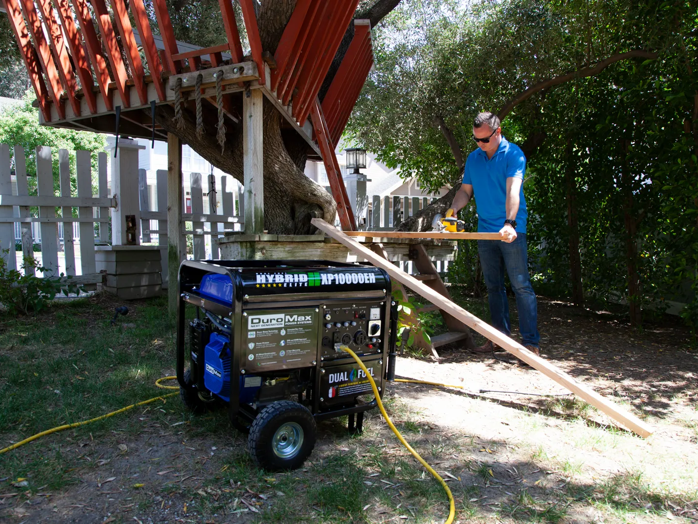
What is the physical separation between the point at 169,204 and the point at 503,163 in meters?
3.56

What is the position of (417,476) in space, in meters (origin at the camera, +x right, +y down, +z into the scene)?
(0.31, 0.99, 2.40)

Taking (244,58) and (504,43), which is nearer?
(244,58)

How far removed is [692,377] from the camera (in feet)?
13.8

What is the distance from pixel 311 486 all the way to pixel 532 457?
1155mm

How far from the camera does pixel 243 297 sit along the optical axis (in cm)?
236

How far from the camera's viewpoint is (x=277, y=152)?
16.6 ft

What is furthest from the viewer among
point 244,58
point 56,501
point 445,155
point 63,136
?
point 63,136

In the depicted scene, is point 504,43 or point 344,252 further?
point 504,43

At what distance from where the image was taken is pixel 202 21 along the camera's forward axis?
26.7ft

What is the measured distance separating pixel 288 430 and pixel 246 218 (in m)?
2.22

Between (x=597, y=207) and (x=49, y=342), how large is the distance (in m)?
6.23

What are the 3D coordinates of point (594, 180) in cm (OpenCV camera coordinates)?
(289, -96, 615)

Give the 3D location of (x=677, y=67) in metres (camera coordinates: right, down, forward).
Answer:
(3.09, -1.83, 4.93)

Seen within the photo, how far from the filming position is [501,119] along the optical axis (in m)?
6.88

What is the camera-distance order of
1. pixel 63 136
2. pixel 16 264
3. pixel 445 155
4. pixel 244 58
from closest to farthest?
1. pixel 244 58
2. pixel 16 264
3. pixel 445 155
4. pixel 63 136

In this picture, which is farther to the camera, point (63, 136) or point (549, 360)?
point (63, 136)

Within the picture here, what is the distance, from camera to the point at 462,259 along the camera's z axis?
843 cm

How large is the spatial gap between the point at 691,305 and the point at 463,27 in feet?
17.2

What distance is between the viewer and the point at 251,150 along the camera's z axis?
4191 mm

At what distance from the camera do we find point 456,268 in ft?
28.8

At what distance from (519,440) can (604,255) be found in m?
4.28

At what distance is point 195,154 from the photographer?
92.4ft
